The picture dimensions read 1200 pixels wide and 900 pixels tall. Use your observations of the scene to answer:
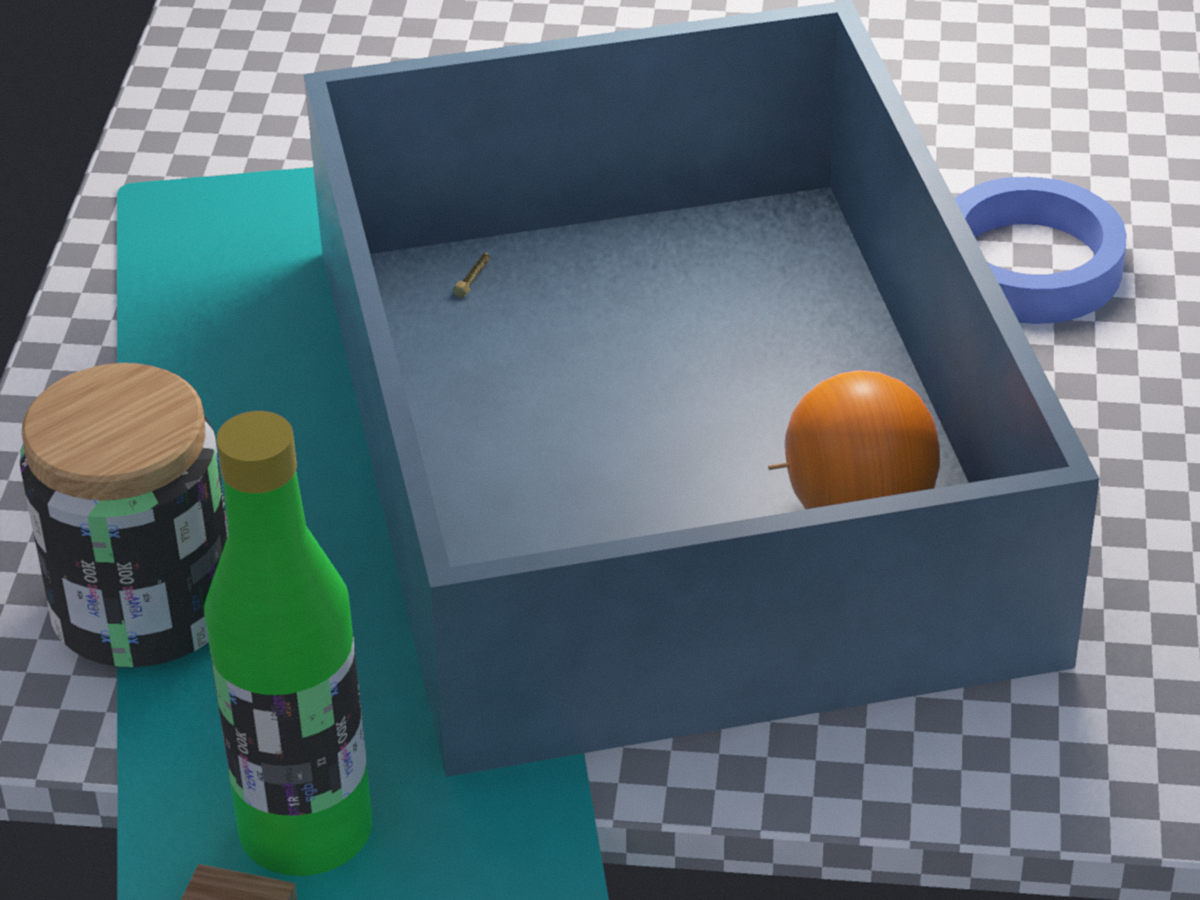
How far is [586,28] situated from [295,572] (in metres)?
0.689

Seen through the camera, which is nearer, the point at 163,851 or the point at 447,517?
the point at 163,851

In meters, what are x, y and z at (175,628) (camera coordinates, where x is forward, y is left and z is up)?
(1.351, 0.199, -0.083)

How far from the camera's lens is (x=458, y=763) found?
1.308 metres

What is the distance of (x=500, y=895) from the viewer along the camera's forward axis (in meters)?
1.259

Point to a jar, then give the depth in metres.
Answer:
(124, 512), 1.296 metres

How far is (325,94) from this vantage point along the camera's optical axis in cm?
151.2

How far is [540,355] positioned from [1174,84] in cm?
44.9

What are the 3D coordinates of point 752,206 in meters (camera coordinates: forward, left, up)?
(1.626, -0.086, 0.137)

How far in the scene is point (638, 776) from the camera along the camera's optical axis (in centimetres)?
131.2

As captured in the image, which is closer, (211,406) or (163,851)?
(163,851)

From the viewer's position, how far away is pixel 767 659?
130.7cm

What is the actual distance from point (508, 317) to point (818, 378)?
0.567 feet

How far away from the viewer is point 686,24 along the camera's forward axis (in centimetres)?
155.5

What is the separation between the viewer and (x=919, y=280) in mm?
1482

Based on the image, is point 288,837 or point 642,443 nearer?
point 288,837

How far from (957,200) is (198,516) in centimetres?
49.7

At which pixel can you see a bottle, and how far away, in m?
[284,665], 1.183 m

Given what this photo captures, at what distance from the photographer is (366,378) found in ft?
4.647
